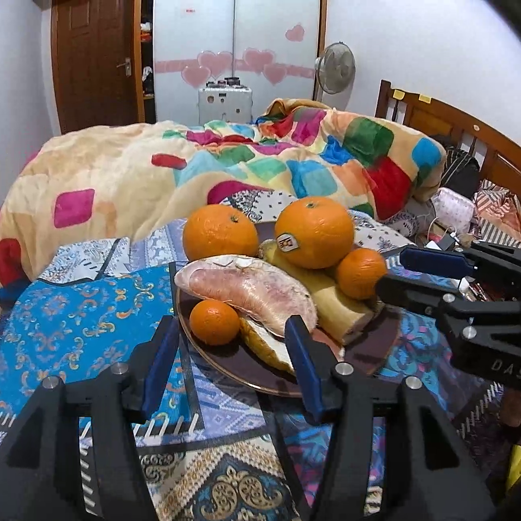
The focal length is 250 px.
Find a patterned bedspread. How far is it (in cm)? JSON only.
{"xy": [71, 321], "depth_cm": 18.9}
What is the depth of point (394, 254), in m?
0.26
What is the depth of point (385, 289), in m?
0.13
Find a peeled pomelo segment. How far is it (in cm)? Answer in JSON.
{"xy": [248, 287], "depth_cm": 17.0}
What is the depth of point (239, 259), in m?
0.18
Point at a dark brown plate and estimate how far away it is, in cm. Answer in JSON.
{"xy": [234, 374], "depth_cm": 14.3}
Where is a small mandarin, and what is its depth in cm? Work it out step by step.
Location: (215, 322)
Edges: (193, 307), (235, 338)
Span in the image = sqrt((235 - 193)**2 + (338 - 307)**2) = 52 px
True span ~ 3.5 cm
Depth = focal length * true span / span in the image = 250 * 3.5 / 52 = 16.8 cm
